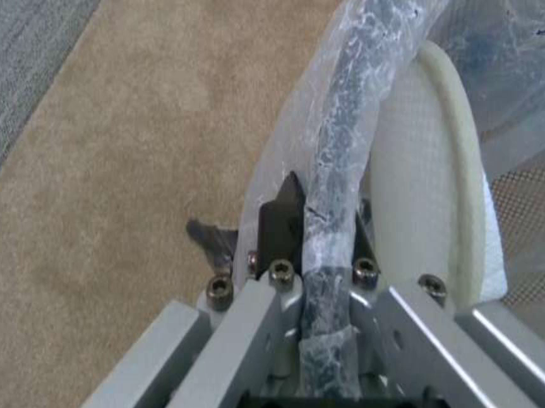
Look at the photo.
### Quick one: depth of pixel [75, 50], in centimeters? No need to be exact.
53

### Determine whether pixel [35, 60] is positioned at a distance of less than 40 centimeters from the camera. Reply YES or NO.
NO

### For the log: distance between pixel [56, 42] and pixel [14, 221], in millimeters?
262

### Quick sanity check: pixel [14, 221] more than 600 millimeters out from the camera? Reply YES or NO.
NO

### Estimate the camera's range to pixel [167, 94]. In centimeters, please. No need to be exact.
52

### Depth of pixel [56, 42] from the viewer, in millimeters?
532

